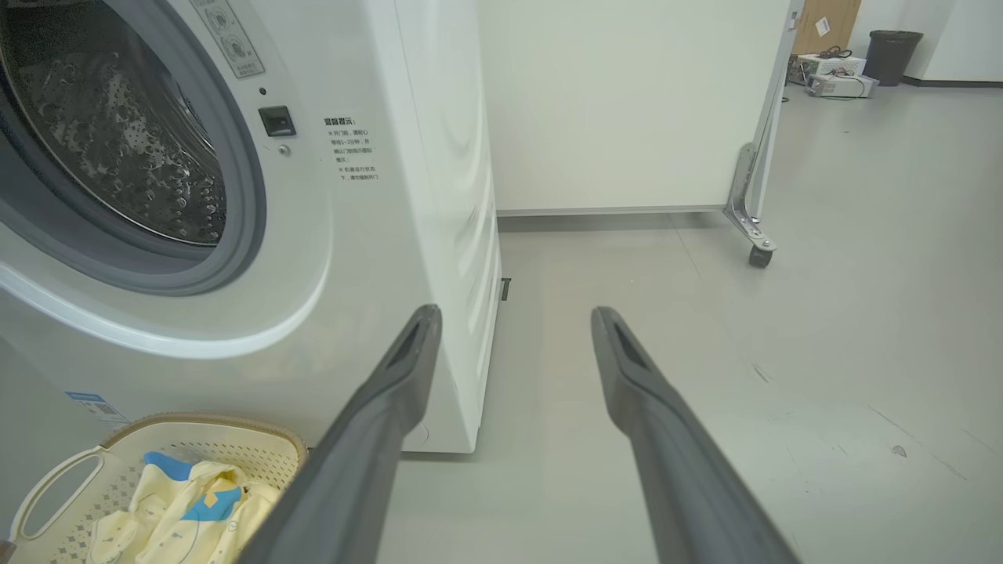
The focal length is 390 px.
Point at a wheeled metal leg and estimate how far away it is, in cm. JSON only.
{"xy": [736, 212], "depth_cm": 92.7}
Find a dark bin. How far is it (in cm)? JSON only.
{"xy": [893, 44], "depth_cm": 207.9}
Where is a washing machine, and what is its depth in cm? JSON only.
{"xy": [248, 194], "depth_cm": 31.1}
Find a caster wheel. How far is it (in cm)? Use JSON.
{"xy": [761, 255], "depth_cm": 83.0}
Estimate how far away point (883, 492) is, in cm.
46.0
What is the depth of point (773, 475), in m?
0.491
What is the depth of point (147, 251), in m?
0.418
